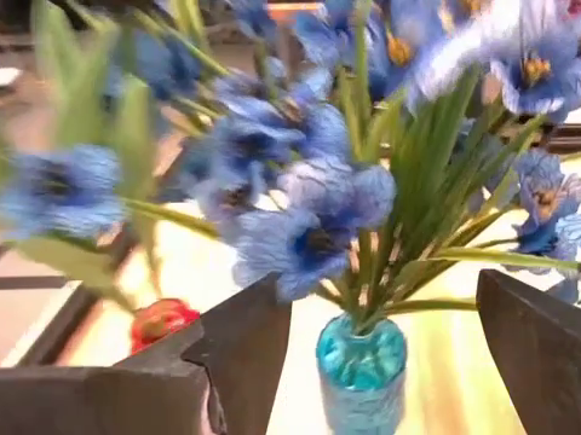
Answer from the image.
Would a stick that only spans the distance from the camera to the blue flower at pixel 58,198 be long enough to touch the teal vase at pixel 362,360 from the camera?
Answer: No.
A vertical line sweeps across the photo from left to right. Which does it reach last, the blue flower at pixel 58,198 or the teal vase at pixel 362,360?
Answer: The teal vase.
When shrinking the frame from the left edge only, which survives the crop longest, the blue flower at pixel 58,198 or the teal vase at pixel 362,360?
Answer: The teal vase.
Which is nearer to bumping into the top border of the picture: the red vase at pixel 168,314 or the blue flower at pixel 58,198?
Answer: The blue flower.
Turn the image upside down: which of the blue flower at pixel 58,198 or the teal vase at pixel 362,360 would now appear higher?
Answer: The teal vase.
